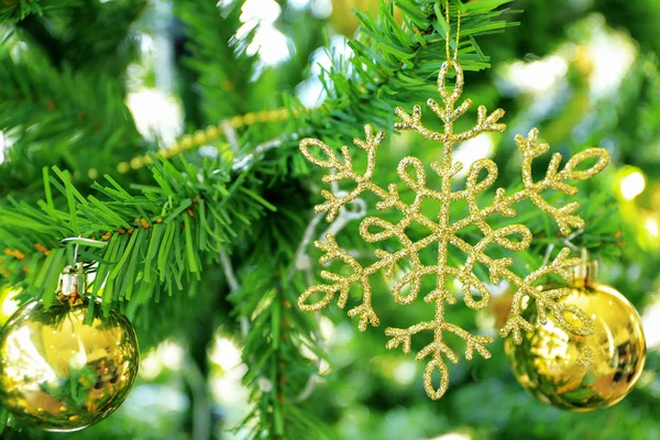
Jaw opening for the gold bauble with metal cap at 582,355? 54 mm
How wide must the gripper open to fit around the golden snowflake ornament at 450,232? 97 mm
What's the as-the-crow-flies distance from the golden snowflake ornament at 450,232 to the gold bauble with metal cap at 582,355? 72 mm
